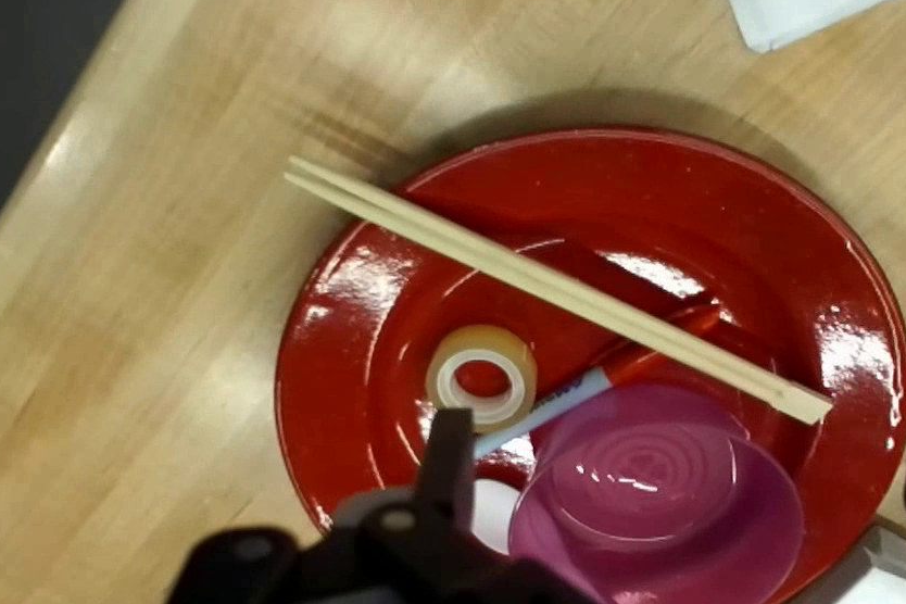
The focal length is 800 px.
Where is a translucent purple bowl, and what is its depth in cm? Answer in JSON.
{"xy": [653, 485], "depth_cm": 36.3}
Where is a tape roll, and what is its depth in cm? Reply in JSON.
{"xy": [514, 360], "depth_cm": 32.4}
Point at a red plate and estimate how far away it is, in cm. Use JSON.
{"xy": [762, 206], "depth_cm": 28.2}
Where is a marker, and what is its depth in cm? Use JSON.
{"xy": [562, 400], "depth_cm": 33.6}
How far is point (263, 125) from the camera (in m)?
0.292
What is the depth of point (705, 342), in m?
0.313
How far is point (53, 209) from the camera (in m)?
0.309
